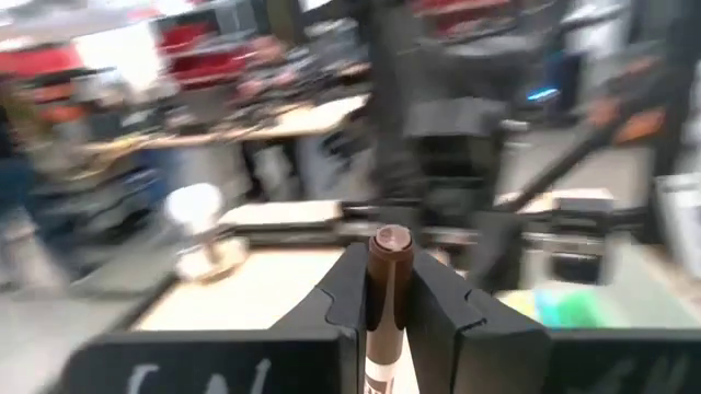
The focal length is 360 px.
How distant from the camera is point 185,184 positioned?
9.355ft

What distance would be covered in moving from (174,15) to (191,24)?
14.3 centimetres

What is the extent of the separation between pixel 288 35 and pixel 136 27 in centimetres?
129.2

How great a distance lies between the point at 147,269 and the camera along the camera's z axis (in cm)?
234.6

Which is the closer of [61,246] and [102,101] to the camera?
[102,101]

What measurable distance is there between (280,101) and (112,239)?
1.700m

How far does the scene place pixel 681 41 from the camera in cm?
39.3

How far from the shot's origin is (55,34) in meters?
2.728

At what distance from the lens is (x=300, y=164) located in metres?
2.377

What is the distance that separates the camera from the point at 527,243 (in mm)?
215

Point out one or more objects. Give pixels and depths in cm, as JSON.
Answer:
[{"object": "brown cap", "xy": [390, 243], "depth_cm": 8.2}]

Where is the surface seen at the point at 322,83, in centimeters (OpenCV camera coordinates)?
(-23.8, -89.7, 272.2)

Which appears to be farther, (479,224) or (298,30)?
(298,30)

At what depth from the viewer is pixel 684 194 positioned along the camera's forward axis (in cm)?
44.9

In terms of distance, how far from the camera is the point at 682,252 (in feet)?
1.420

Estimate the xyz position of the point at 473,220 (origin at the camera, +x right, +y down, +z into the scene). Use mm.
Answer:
(76, 13, 224)

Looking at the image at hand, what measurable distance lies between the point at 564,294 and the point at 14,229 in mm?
3740

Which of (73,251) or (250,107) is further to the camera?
(73,251)
